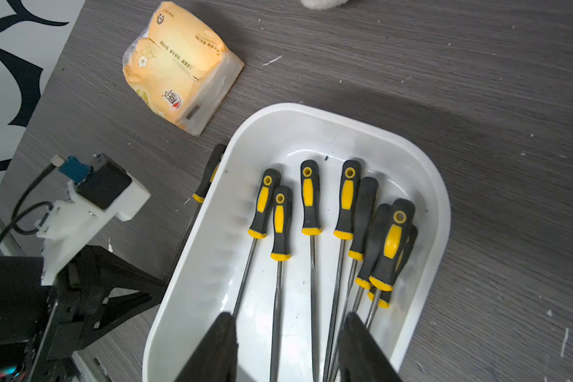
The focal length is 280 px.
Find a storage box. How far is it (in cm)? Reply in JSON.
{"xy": [439, 225], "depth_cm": 15.5}
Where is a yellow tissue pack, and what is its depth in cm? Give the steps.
Pixel: (176, 67)
Edges: (151, 109), (210, 28)
Span in pixels = √((210 - 151)² + (109 - 28)²) = 100 px
Actual span ≈ 10.4 cm
Depth = focal length · actual span / span in pixels = 280 · 10.4 / 100 = 29.1 cm
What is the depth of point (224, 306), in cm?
26.2
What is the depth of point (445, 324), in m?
0.198
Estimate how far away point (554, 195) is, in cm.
18.7
